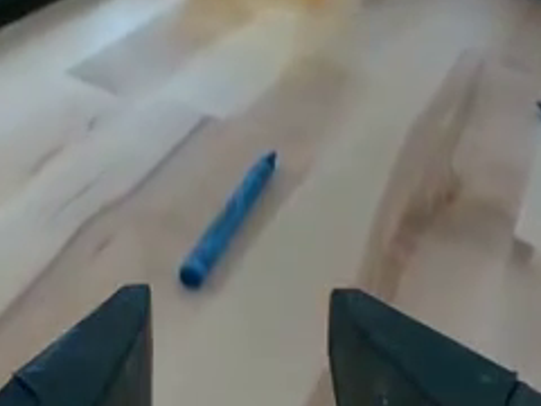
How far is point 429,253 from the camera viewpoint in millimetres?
301

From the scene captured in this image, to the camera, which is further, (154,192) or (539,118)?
(539,118)

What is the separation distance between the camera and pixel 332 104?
381 mm

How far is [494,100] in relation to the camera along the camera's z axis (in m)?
0.419

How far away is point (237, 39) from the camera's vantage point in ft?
1.370

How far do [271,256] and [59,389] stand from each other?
210 millimetres

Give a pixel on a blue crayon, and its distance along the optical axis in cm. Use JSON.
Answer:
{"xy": [226, 219], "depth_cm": 28.2}

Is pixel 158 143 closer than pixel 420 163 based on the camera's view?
Yes

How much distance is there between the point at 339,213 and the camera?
309 millimetres

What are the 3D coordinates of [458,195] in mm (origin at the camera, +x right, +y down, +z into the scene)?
(82, -4, 338)

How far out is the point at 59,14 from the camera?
40.0cm

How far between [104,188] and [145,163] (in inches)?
0.99

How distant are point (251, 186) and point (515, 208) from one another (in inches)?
4.80

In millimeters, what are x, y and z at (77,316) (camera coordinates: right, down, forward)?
(-64, 37, 235)

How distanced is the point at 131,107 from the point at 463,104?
0.598 ft

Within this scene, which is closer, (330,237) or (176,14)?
(330,237)

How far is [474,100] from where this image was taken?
0.415 meters

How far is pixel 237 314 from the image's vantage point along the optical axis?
0.252m
